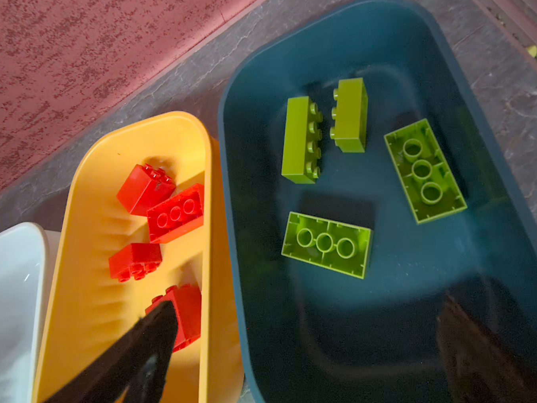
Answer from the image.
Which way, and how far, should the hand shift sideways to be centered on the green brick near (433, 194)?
right by 0.091 metres

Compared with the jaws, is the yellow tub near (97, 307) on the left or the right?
left

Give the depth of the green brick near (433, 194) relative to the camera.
about 0.182 metres

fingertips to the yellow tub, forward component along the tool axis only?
about 0.109 metres

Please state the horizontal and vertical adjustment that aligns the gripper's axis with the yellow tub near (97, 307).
left by 0.191 metres / down by 0.137 metres

